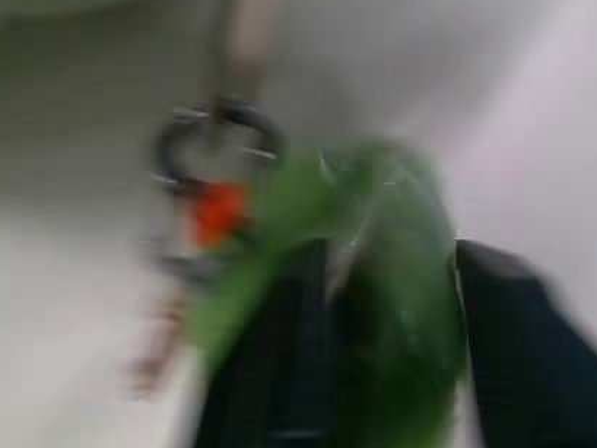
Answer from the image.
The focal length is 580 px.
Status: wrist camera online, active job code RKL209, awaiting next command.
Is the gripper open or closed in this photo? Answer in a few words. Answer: Open, with its fingers apart
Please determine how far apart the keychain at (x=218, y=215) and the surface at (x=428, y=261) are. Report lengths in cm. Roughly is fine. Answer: 4 cm.
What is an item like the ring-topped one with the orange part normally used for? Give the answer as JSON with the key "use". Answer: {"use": "holding keys or clipping small things together"}
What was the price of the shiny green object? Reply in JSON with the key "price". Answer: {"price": "can't tell from the photo"}
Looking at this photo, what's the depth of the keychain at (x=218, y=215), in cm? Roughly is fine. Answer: 10 cm.
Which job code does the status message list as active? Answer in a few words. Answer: RKL209
